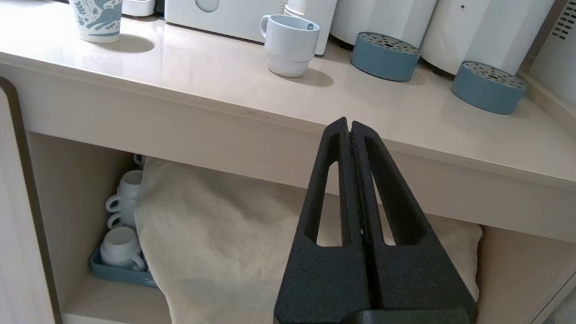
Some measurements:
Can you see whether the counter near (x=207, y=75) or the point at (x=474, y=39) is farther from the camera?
The point at (x=474, y=39)

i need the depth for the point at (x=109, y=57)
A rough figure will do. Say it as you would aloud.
Forty-nine centimetres

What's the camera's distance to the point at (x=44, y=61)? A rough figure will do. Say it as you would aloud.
Forty-four centimetres

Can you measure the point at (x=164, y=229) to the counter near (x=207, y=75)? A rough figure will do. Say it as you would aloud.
Thirty-six centimetres

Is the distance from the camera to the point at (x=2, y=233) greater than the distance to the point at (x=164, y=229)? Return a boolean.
False

